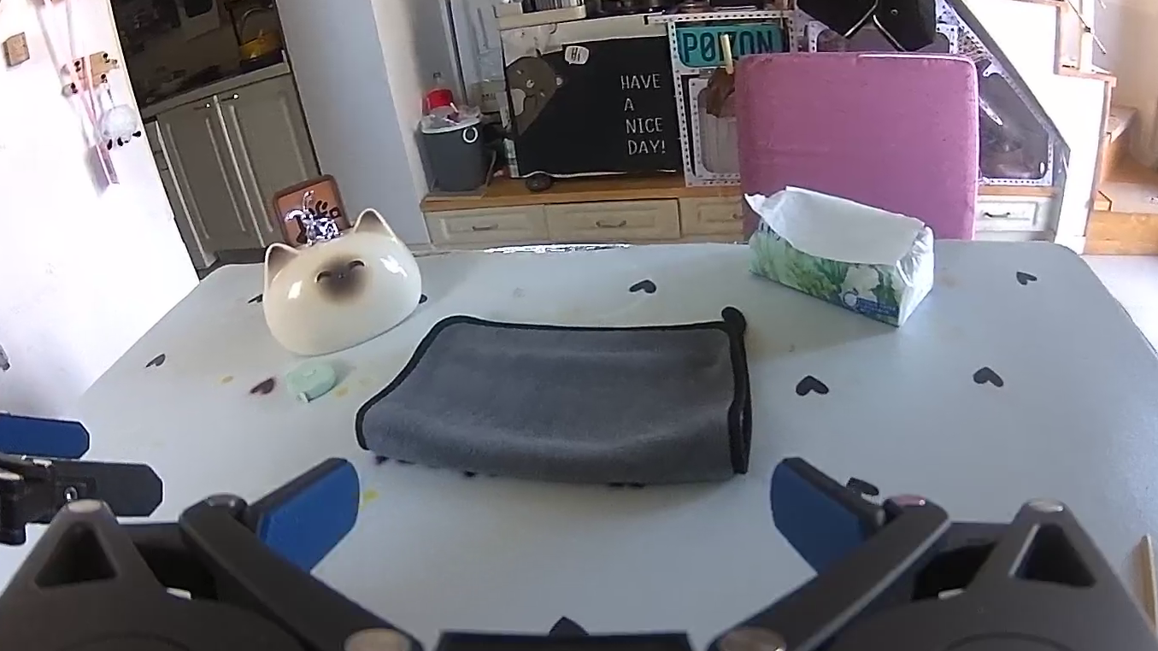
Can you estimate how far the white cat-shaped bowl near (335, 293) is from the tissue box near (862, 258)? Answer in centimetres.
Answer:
48.9 cm
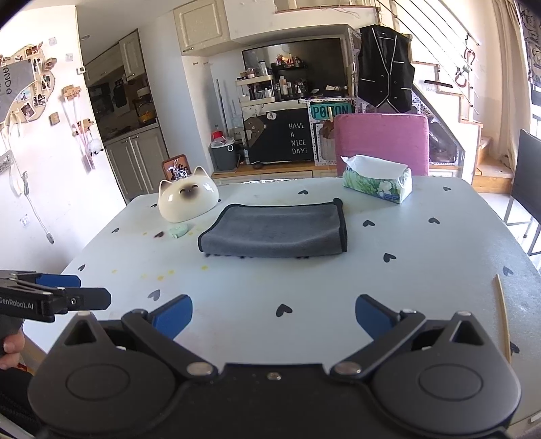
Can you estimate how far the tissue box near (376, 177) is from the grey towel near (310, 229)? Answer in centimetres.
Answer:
20.7 cm
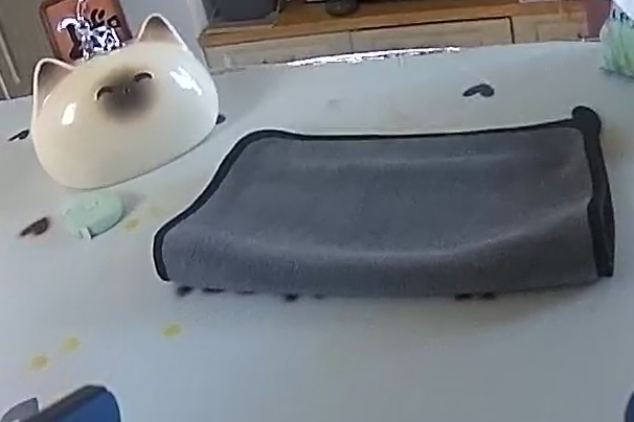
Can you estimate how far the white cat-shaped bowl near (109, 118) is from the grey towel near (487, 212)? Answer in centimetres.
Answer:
32.9 cm
